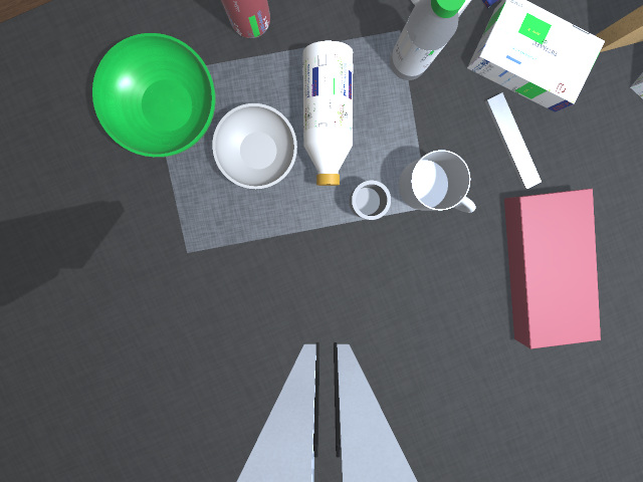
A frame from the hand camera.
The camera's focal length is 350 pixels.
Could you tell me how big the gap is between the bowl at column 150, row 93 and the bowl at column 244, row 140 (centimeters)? 0.8
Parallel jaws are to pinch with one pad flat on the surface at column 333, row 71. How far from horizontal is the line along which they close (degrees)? 82
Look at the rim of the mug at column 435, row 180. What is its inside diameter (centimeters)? 6.9
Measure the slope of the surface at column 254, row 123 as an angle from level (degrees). 32
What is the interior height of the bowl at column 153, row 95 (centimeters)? 3.8
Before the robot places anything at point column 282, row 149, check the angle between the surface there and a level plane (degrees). 31
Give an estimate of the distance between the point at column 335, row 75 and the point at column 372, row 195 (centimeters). 15.9
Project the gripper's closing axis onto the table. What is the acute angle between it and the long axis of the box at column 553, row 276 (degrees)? 84
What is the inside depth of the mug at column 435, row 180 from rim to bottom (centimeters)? 6.4
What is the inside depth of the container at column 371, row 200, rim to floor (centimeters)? 4.2
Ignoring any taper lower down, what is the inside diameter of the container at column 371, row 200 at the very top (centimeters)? 4.0
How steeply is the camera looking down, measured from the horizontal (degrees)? 85
